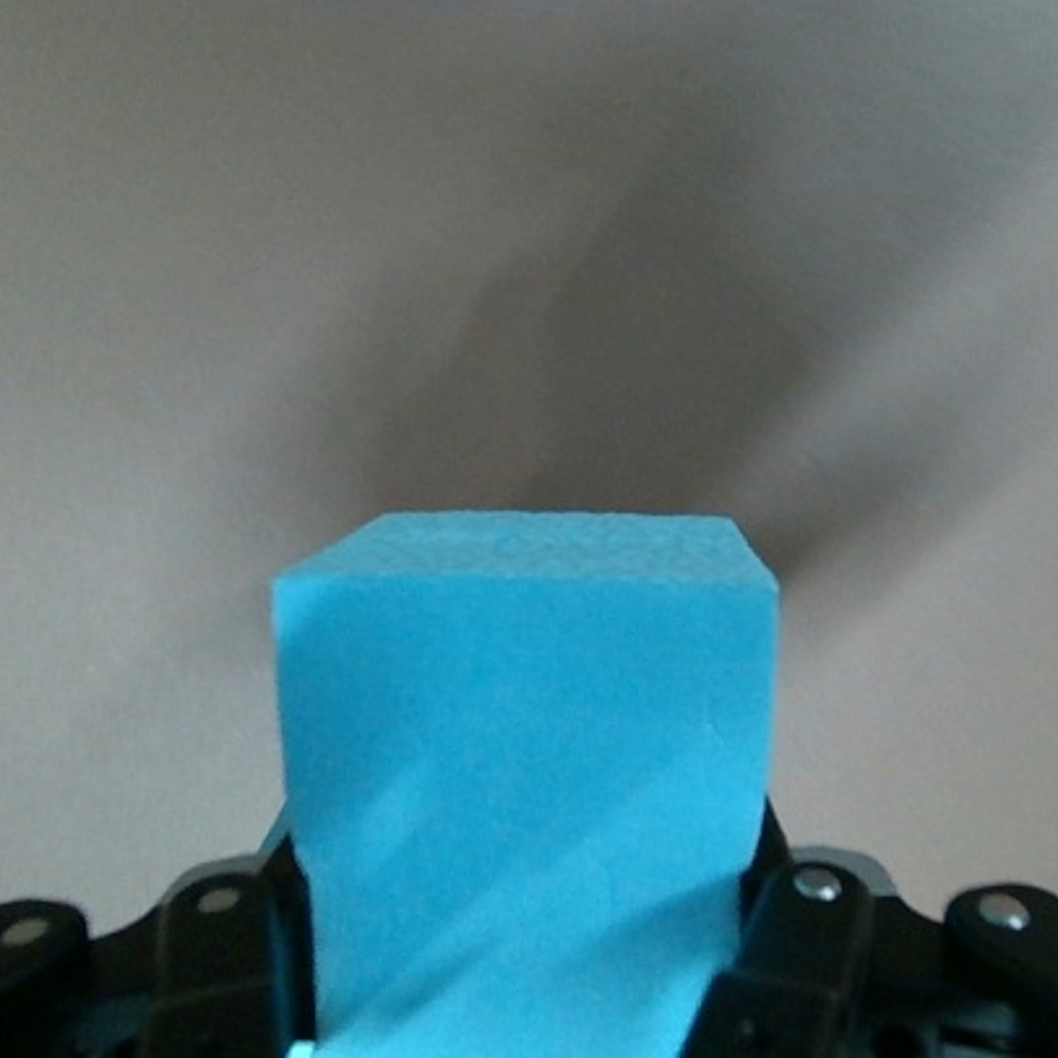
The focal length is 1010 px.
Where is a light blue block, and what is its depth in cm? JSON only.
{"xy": [530, 699], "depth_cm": 11.9}
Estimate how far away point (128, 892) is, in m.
0.206
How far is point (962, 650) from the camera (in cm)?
20.5
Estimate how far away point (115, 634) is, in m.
0.200
